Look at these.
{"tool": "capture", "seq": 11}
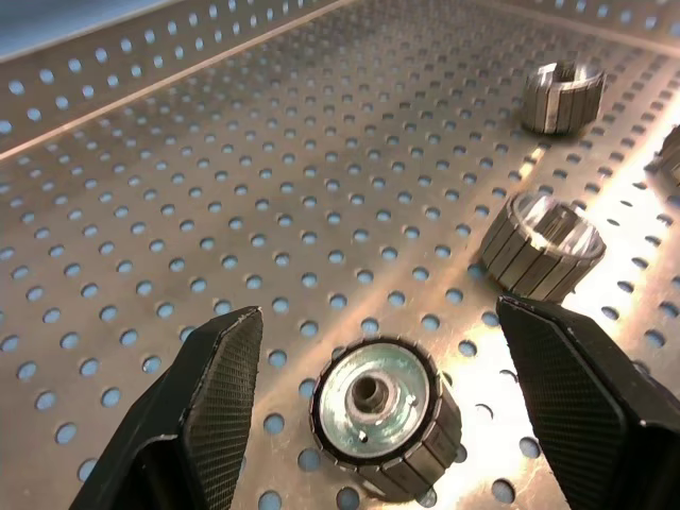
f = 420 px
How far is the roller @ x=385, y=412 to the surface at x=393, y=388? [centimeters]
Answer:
0.7 cm
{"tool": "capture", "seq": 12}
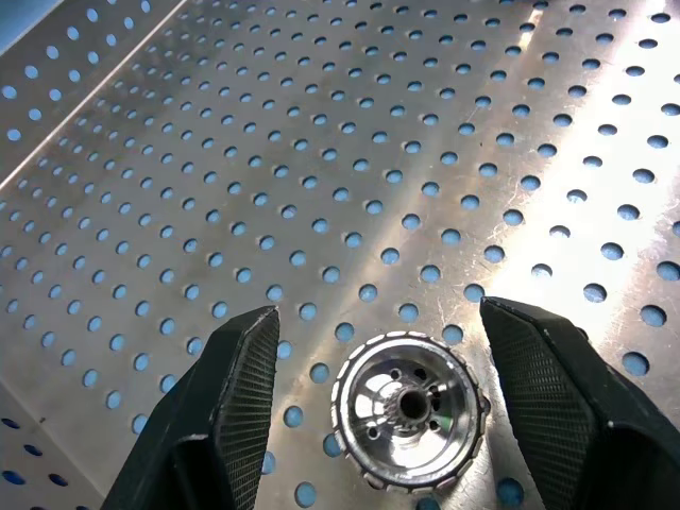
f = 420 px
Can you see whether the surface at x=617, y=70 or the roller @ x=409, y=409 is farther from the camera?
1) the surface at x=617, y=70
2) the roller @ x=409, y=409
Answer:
1)
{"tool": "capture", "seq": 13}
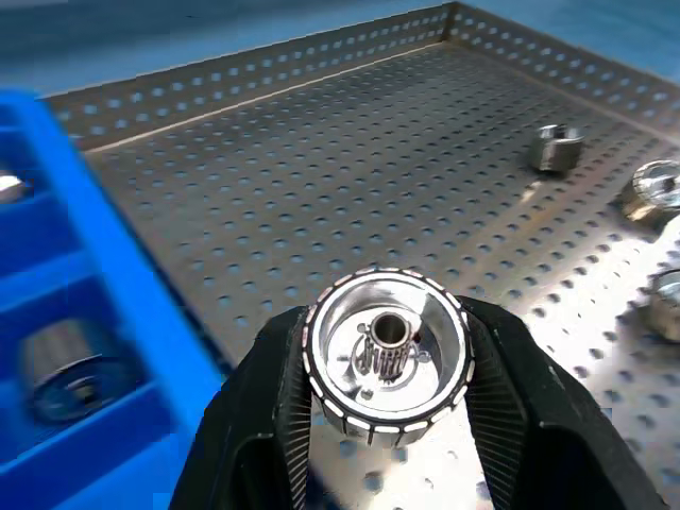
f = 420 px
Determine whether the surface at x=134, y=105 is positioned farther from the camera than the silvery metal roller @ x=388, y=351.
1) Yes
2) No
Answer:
1)
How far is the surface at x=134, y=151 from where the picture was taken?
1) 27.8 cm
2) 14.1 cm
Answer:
1)
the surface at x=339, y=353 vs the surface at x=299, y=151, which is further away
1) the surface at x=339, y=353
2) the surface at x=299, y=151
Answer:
2)
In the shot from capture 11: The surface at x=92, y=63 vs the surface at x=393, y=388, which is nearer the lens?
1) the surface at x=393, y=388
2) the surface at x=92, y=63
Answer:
1)
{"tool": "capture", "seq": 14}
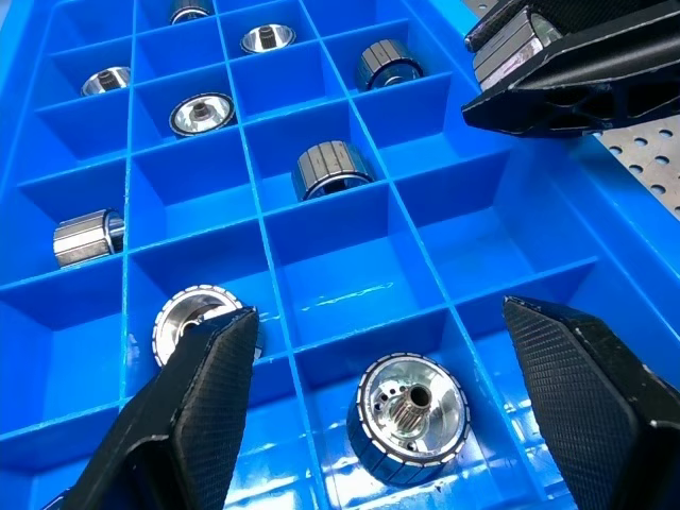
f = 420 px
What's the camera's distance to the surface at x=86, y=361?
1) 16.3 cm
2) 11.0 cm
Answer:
1)
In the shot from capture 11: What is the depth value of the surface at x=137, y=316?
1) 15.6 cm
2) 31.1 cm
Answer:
1)
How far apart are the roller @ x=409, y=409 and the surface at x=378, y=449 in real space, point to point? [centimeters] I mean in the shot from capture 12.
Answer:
1.3 cm
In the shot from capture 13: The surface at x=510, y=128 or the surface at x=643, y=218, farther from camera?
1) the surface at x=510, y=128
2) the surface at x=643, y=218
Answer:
1)
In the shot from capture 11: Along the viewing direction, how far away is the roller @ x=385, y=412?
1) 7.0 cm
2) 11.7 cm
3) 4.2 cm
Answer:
2)
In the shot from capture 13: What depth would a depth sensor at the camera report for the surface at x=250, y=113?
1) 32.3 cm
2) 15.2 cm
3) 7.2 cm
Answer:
1)
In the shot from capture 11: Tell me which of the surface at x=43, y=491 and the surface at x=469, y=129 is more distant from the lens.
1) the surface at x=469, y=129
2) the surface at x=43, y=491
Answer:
1)
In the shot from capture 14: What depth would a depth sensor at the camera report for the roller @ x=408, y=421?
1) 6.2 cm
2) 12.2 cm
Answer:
2)
